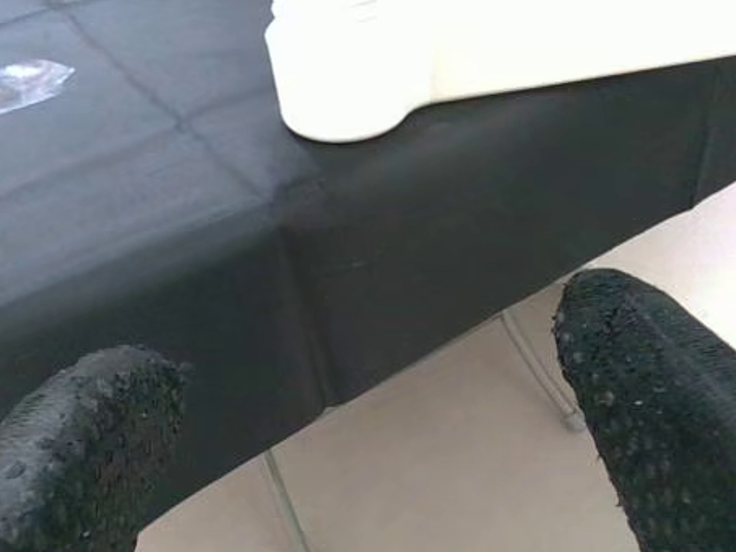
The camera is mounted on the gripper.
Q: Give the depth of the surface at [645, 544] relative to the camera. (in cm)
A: The surface at [645, 544] sits about 7.9 cm away.
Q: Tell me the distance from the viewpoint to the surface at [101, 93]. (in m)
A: Its depth is about 0.344 m.
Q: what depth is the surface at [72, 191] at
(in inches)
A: 11.0 in from the camera.
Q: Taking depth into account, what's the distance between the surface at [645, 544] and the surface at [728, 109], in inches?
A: 15.2 in
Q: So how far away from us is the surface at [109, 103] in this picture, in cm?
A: I'd say 33.4 cm.
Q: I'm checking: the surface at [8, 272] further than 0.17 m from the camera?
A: Yes
